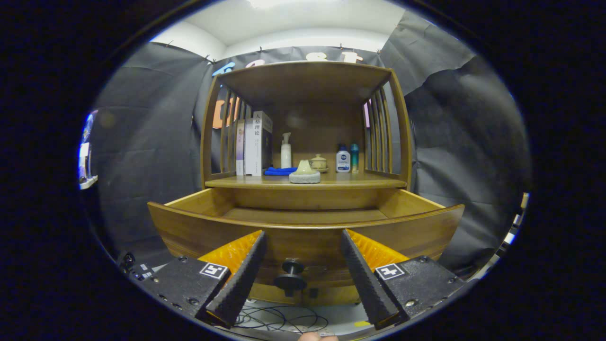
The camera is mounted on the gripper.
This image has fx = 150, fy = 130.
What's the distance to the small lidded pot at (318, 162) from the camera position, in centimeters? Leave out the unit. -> 60.4
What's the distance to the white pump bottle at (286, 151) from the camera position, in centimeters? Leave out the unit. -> 63.4
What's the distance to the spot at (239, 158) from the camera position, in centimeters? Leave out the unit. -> 53.0
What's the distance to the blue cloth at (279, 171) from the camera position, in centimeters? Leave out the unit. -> 54.3
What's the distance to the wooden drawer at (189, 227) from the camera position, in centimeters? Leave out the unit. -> 15.1
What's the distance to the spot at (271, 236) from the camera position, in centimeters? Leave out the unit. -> 14.9
